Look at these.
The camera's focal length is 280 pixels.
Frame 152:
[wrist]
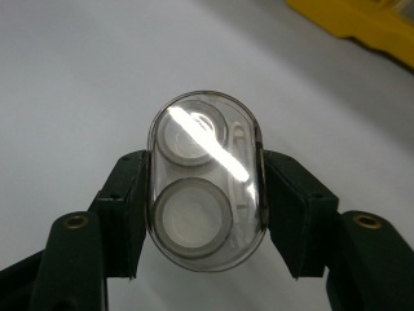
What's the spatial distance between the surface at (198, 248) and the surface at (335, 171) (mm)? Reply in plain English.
115 mm
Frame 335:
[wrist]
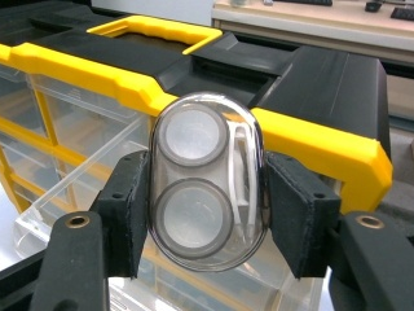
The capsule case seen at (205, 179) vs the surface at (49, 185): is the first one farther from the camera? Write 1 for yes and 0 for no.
0
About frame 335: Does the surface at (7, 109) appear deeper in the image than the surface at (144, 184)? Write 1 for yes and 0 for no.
1
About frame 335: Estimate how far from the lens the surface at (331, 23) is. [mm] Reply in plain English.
Close to 1156 mm.
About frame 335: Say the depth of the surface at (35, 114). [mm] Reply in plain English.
About 257 mm.
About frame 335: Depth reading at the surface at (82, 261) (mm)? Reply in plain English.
54 mm or so.
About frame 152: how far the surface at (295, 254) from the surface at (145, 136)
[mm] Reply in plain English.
Straight line: 113 mm.
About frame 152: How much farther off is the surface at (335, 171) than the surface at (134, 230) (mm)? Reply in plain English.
The surface at (335, 171) is farther by 90 mm.
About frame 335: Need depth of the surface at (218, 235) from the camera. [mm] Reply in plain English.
91 mm, roughly.
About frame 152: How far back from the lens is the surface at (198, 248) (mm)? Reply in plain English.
Approximately 77 mm.
